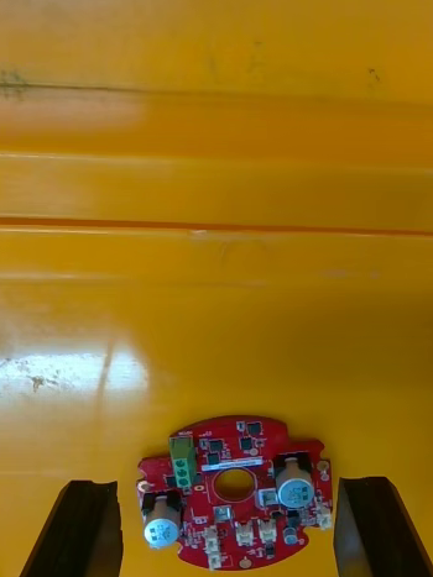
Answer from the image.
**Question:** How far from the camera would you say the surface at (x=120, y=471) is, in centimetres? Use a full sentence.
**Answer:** The surface at (x=120, y=471) has a depth from the camera of 24 centimetres.

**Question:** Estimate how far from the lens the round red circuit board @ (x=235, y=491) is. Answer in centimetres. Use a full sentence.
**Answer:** The z-distance from the camera to the round red circuit board @ (x=235, y=491) is 24 centimetres.

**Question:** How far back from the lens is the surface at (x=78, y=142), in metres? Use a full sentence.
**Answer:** The surface at (x=78, y=142) sits 0.11 metres from the camera.

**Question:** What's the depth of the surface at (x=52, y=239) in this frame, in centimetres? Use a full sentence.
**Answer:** From where the picture was taken, the surface at (x=52, y=239) is about 11 centimetres away.

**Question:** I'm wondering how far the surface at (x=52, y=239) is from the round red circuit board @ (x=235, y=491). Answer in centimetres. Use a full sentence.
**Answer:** Going straight from the round red circuit board @ (x=235, y=491) to the surface at (x=52, y=239) covers 17 centimetres.

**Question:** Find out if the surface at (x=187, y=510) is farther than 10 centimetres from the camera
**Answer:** yes

